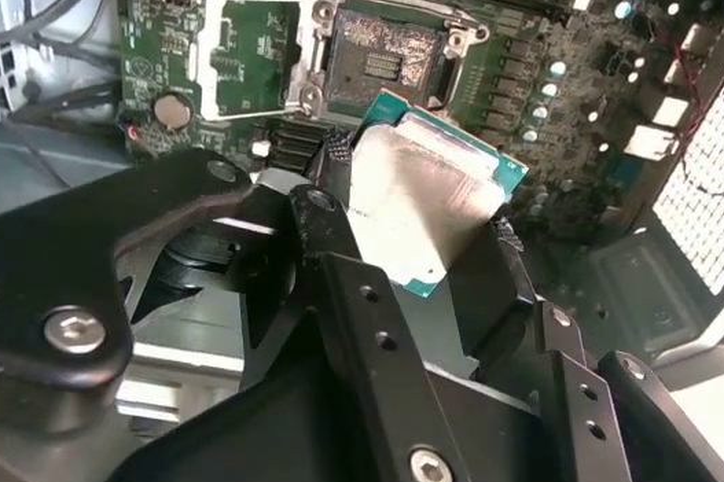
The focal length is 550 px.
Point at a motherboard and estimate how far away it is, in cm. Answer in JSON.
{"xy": [510, 19], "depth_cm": 28.4}
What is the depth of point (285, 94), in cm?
31.0
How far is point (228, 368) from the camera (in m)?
0.225
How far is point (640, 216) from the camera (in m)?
0.313
